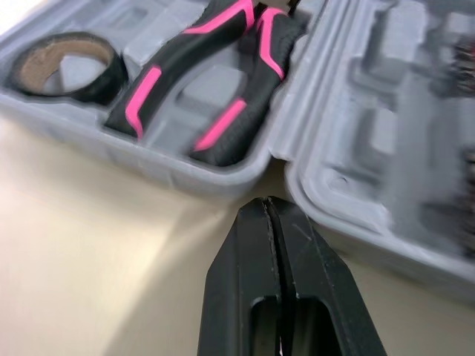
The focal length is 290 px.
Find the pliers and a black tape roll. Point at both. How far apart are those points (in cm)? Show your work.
Pliers: pixel (226, 18), depth: about 13.3 cm
Black tape roll: pixel (35, 64), depth: about 12.3 cm
Gap in the image plane: about 8.5 cm
Depth gap = 13.3 - 12.3 = 1.0 cm
Straight-line distance = sqrt(gap in the image plane^2 + depth gap^2) = sqrt(8.5^2 + 1.0^2) = 8.6 cm
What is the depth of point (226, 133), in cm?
9.8
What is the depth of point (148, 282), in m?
0.09
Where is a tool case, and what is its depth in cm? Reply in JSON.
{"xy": [369, 140], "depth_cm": 11.5}
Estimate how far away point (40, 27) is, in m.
0.13
